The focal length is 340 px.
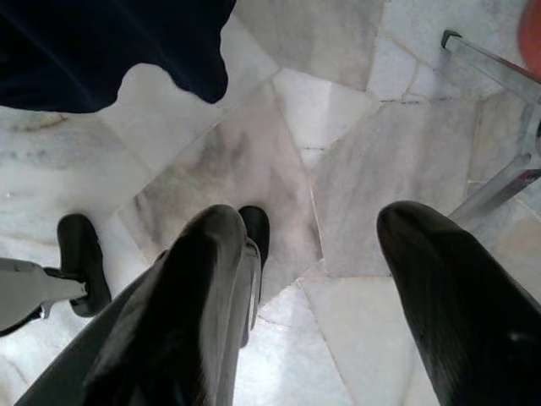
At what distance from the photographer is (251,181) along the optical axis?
0.639 metres

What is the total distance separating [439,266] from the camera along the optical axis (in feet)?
0.224

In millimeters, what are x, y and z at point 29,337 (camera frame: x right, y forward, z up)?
(-487, 686, -281)

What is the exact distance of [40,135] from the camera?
64.0cm

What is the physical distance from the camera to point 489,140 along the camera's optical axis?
627 mm

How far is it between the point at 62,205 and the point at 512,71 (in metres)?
0.760

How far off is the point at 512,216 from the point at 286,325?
474 mm

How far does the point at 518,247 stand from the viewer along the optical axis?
640 millimetres

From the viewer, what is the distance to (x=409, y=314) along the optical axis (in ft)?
0.272

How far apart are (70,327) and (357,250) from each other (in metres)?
0.587

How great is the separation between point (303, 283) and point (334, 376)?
19.7cm

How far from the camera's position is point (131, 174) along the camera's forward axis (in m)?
0.642

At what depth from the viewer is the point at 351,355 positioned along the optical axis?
25.89 inches

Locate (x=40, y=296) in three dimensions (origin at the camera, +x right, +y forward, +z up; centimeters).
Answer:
(-33.2, 49.0, -14.2)

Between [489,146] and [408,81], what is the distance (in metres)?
0.192

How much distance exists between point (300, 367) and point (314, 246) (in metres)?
0.243

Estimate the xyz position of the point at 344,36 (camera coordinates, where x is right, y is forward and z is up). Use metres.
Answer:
(0.135, 0.618, 0.294)

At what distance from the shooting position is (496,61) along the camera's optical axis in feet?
1.582
